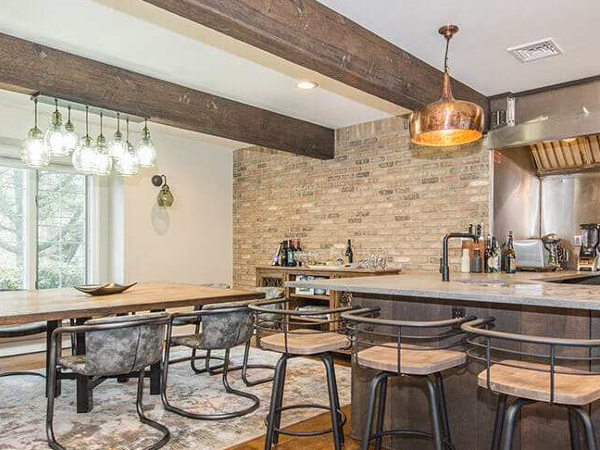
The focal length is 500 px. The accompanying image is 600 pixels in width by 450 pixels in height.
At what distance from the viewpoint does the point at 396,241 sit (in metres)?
5.21

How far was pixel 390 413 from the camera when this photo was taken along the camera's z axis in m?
2.75

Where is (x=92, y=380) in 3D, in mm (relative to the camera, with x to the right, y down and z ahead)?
(-1477, 1123, 3715)

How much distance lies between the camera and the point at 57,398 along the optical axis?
3875mm

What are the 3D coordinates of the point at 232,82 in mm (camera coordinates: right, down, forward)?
(-561, -1224, 4494)

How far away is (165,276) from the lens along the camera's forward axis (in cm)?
653

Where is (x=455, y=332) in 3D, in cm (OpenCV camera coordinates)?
(76, 53, 236)

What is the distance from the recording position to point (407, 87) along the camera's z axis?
11.7 feet

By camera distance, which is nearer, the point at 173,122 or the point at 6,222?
the point at 173,122

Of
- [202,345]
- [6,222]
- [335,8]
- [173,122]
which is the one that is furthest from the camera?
[6,222]

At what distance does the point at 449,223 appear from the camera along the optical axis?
187 inches

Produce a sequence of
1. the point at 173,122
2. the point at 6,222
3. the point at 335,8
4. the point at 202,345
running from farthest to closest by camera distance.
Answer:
the point at 6,222 → the point at 173,122 → the point at 202,345 → the point at 335,8

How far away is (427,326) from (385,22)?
204cm

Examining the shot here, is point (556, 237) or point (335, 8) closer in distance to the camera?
point (335, 8)

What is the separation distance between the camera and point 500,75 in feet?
13.2

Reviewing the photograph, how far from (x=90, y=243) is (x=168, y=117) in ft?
8.22

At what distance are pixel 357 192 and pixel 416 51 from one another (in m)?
2.29

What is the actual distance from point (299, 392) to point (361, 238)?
7.02 ft

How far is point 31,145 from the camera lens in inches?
150

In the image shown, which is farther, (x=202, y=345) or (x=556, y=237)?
(x=556, y=237)

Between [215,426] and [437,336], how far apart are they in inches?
67.8

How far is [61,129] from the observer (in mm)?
3779

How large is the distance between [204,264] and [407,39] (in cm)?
450
